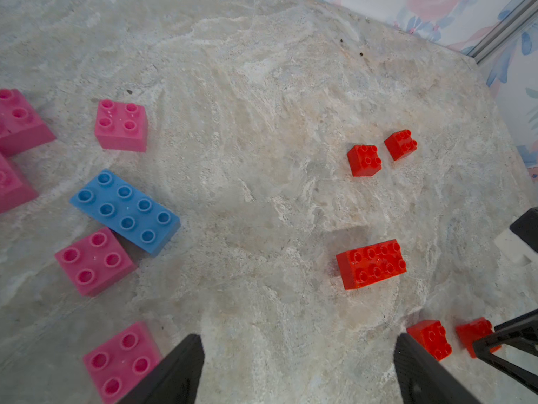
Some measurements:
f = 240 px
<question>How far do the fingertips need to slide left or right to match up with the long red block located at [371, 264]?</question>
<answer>right: 6.6 cm</answer>
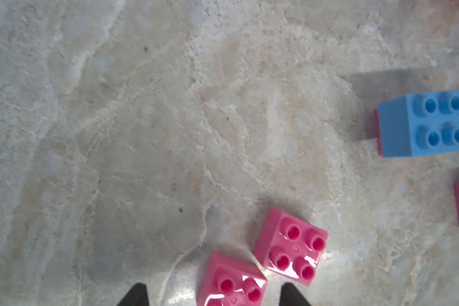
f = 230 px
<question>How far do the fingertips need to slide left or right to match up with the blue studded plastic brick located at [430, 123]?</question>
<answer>right: 11.6 cm</answer>
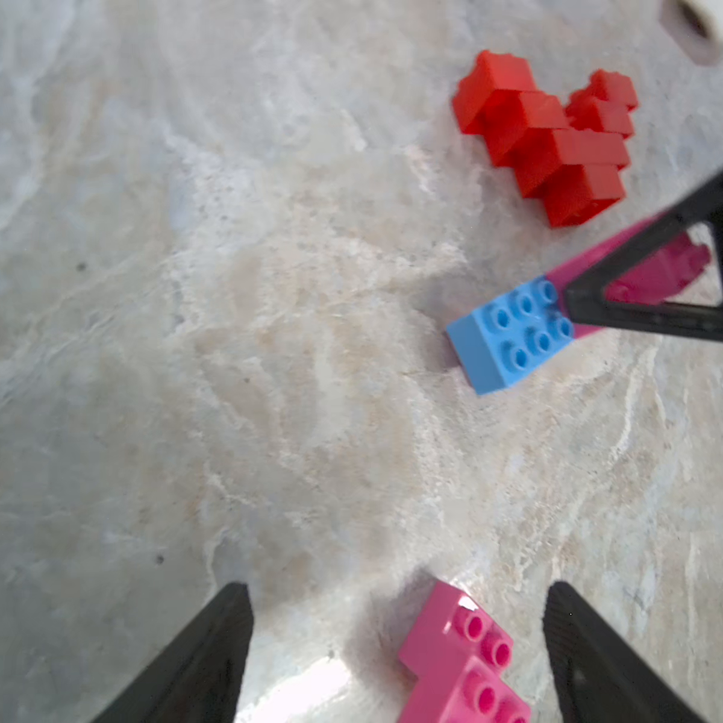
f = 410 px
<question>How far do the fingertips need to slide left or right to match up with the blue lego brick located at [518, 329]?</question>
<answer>right: 4.8 cm</answer>
